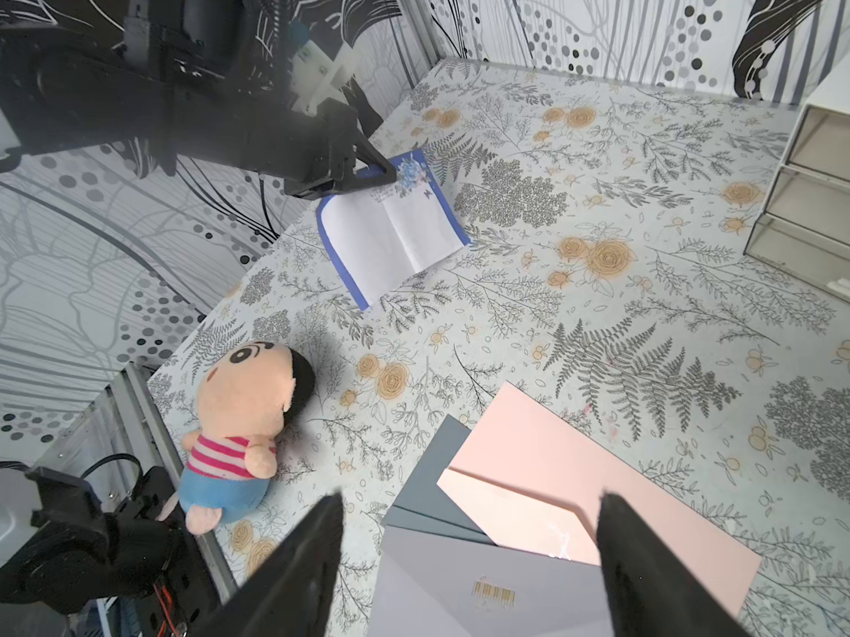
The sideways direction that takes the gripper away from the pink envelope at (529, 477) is left.
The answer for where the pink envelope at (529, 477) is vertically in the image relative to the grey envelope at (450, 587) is up.
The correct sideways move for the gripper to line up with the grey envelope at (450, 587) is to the left.
